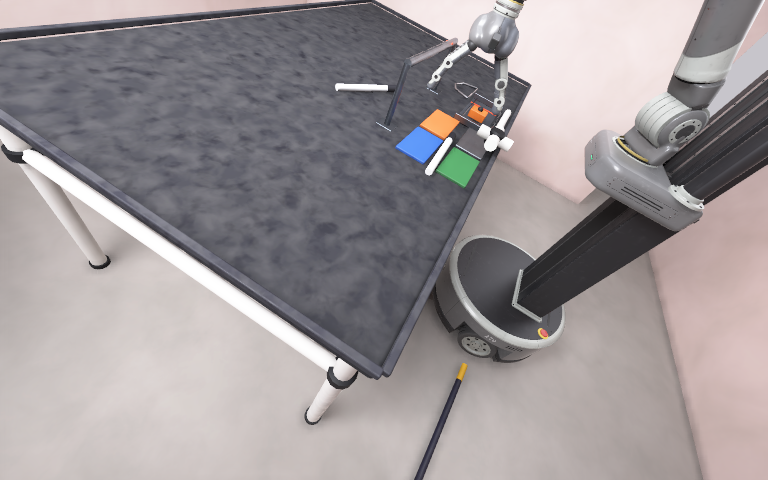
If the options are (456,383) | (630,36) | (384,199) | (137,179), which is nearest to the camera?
(137,179)

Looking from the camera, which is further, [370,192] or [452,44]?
[452,44]

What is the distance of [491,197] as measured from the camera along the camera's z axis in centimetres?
229.9

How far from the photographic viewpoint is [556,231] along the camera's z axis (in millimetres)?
2280

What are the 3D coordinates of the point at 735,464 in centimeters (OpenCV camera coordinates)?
(151.6, 96.9, 129.7)

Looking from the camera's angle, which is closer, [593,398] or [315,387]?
[315,387]

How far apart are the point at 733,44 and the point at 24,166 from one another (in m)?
1.710

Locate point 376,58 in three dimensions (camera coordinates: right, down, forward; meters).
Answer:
(-0.033, -0.791, 1.310)

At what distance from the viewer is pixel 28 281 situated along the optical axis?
41.38 inches

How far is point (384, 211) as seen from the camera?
71.5 centimetres

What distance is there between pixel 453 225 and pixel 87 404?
1199 millimetres

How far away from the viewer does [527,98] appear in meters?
2.355

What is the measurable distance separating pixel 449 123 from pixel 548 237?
1513 millimetres

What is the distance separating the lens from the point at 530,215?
230.8cm

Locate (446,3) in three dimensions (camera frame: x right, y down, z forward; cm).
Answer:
(46.4, -175.6, 223.2)

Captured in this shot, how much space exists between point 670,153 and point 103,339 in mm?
1824

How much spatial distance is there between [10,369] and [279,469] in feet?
2.812

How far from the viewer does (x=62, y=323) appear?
1.006 meters

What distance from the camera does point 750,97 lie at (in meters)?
0.750

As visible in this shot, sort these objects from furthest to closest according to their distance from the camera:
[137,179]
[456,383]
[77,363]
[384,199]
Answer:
1. [456,383]
2. [77,363]
3. [384,199]
4. [137,179]

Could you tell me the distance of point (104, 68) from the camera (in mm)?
728

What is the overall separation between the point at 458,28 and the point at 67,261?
2699 mm

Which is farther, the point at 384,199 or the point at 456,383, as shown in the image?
the point at 456,383
